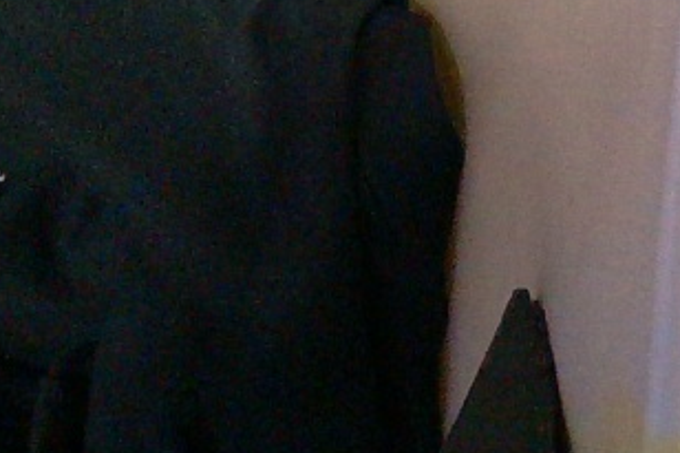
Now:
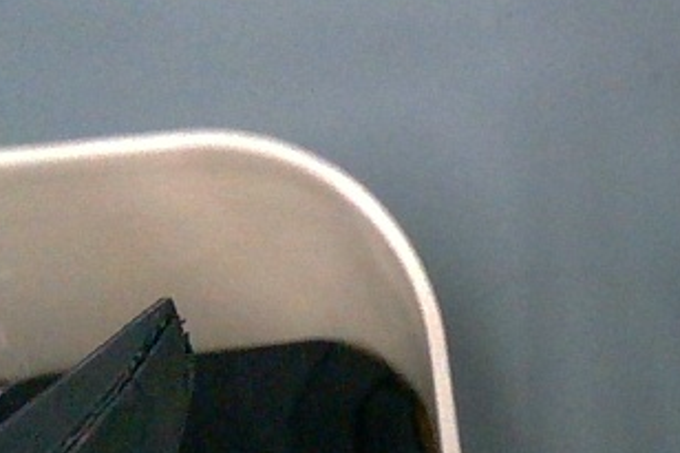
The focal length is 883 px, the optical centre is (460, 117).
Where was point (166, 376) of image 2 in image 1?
on the gripper
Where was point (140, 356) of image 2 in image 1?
on the gripper
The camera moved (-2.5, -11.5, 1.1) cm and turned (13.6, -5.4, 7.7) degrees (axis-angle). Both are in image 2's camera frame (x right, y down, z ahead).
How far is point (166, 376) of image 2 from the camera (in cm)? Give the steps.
In image 1: it moves with the camera, so can't triangulate
Depth ≈ 9.4 cm
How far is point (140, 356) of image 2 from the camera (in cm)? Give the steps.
In image 1: it moves with the camera, so can't triangulate
Depth ≈ 8.8 cm
